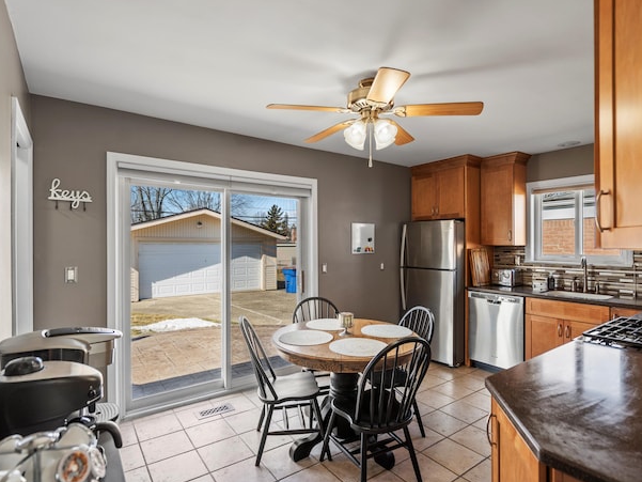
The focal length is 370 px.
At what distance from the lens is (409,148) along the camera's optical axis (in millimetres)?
3954

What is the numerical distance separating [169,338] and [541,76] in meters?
3.48

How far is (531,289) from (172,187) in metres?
3.90

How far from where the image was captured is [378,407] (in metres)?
2.12

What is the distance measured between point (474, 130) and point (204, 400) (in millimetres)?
3438

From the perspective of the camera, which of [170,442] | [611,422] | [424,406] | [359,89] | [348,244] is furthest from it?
[348,244]

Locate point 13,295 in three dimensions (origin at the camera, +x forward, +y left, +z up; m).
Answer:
(1.84, 1.51, -0.27)

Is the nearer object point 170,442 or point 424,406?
point 170,442

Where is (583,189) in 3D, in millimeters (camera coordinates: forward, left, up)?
(3901, -2800, 544)

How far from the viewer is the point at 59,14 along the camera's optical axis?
173cm

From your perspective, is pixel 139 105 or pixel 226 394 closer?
pixel 139 105

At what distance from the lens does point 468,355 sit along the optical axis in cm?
426

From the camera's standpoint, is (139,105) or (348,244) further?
(348,244)

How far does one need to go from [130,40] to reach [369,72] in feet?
4.27

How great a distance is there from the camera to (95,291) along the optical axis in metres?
2.77

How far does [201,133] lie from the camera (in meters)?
3.28

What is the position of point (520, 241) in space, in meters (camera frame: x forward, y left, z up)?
(4.22, -2.30, 0.00)

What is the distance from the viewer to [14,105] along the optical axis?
182 centimetres

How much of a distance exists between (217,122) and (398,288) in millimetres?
2950

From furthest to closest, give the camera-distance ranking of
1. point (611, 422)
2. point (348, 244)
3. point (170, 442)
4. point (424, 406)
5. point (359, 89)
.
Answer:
point (348, 244), point (424, 406), point (170, 442), point (359, 89), point (611, 422)

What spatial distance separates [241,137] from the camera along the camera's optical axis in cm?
351

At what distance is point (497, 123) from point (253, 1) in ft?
7.68

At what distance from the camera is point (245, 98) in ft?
8.71
